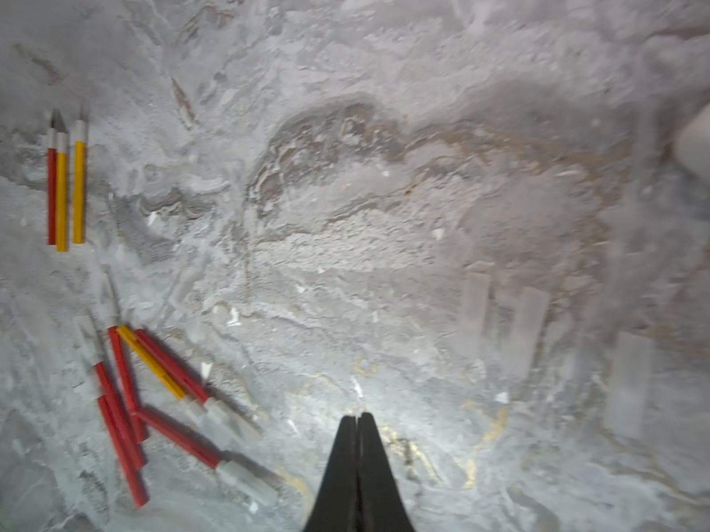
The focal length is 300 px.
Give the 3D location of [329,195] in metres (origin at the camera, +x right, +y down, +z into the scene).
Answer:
(-0.017, -0.044, 0.197)

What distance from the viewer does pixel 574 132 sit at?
0.146 metres

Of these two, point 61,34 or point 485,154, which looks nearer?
point 485,154

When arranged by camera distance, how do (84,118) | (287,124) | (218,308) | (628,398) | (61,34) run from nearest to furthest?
(628,398) < (287,124) < (218,308) < (84,118) < (61,34)

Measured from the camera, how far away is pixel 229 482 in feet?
0.733

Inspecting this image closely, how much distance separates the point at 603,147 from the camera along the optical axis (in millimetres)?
141

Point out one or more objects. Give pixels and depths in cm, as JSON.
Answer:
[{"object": "table", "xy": [365, 230], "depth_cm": 18.7}]

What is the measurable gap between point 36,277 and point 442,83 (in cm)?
44.3

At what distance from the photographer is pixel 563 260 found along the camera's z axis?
146 mm

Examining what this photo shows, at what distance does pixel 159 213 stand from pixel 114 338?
11.3cm

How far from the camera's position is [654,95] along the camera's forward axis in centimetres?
13.4

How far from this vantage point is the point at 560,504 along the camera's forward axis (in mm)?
145

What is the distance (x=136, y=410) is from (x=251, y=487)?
0.404ft

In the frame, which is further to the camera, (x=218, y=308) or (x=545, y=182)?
(x=218, y=308)

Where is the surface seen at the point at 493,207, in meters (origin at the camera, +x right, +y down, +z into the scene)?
(0.075, -0.030, 0.159)

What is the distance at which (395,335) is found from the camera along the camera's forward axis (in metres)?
0.178

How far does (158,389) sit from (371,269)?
0.691 feet

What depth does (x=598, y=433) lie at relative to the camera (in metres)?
0.140
